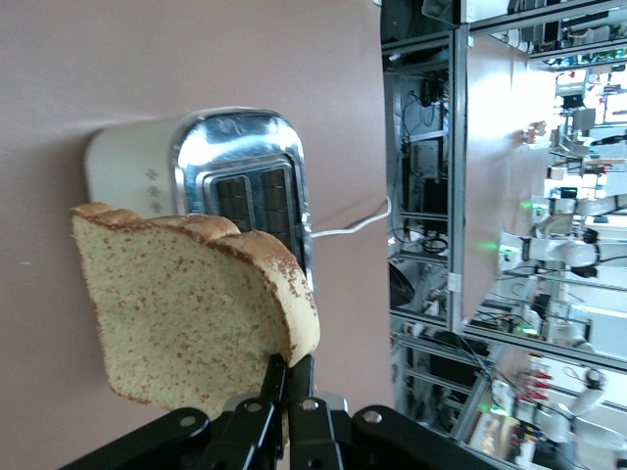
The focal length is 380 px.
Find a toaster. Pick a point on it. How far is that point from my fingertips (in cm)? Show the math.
Where the fingertips would meet: at (290, 374), depth ≈ 16.4 cm
Toaster: at (229, 162), depth ≈ 31.3 cm
Forward = object depth - fingertip depth = 31.3 - 16.4 = 14.9 cm
Right of the fingertips ≈ -6.0 cm
Down from the fingertips ≈ -12.1 cm
Straight-line distance = √(forward² + right² + down²) = √(14.9² + (-6.0)² + (-12.1)²) = 20.1 cm
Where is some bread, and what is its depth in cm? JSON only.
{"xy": [197, 298], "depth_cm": 16.7}
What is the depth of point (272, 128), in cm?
35.0
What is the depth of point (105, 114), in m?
0.40
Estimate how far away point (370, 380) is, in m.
0.96
